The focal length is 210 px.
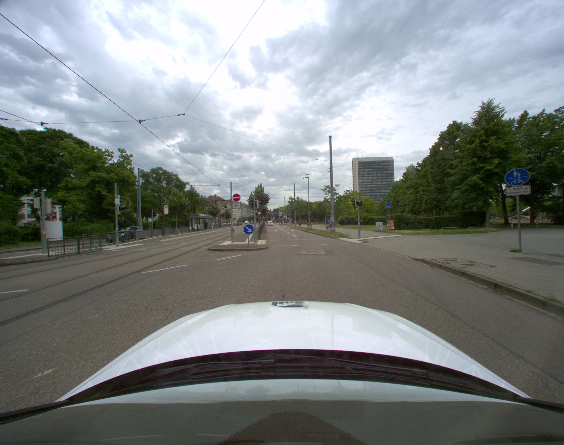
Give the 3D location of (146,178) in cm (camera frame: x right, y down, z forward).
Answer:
(-2923, -898, 4441)

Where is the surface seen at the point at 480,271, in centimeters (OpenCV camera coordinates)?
(496, 126, 538)

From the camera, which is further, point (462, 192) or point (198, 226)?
point (198, 226)

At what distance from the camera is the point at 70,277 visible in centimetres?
640

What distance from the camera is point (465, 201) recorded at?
20.9 meters

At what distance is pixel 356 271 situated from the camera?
647 centimetres

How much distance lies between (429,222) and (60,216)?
126 ft

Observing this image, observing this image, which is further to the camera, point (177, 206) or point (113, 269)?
point (177, 206)

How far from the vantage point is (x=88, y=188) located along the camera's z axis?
2816cm

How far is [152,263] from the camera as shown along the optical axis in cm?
826

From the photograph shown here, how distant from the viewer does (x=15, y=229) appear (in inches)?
724

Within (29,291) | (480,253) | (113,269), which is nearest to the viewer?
(29,291)

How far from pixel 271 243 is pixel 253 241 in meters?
2.01

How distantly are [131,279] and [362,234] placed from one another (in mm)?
17388

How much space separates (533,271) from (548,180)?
23711mm

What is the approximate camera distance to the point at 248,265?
743 cm

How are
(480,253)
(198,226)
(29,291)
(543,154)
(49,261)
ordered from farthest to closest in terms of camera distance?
1. (198,226)
2. (543,154)
3. (49,261)
4. (480,253)
5. (29,291)

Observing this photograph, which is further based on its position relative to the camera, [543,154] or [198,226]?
[198,226]

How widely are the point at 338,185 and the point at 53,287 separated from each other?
41642mm

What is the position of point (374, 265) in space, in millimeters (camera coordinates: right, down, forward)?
(3042, 1499, 7218)

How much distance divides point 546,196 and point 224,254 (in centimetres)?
3952

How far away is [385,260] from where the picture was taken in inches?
316

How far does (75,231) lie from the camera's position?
23950mm
